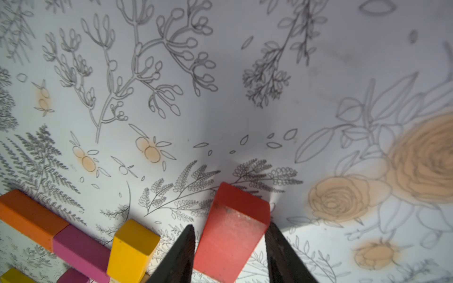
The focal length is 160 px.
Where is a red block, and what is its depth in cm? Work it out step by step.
Pixel: (238, 222)
Edges: (205, 224), (255, 247)
Size in the image = sqrt((255 - 205)^2 + (247 - 224)^2) = 55 px
True size: about 2.9 cm
Distance = focal length * true size / size in the image = 160 * 2.9 / 55 = 8.4 cm
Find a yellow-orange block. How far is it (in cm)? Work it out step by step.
Pixel: (136, 242)
Edges: (112, 245), (149, 261)
Size in the image = sqrt((149 - 112)^2 + (261 - 245)^2) = 40 px
True size: about 3.0 cm
Distance = focal length * true size / size in the image = 160 * 3.0 / 40 = 12.0 cm
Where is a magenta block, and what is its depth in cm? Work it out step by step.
Pixel: (76, 248)
Edges: (55, 235), (107, 268)
Size in the image = sqrt((107 - 55)^2 + (268 - 235)^2) = 62 px
True size: about 5.2 cm
Distance = focal length * true size / size in the image = 160 * 5.2 / 62 = 13.4 cm
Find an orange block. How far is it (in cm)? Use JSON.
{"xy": [43, 227], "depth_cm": 13.7}
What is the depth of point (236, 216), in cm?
8.0
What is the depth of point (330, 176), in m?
0.076
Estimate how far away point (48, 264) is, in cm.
19.8
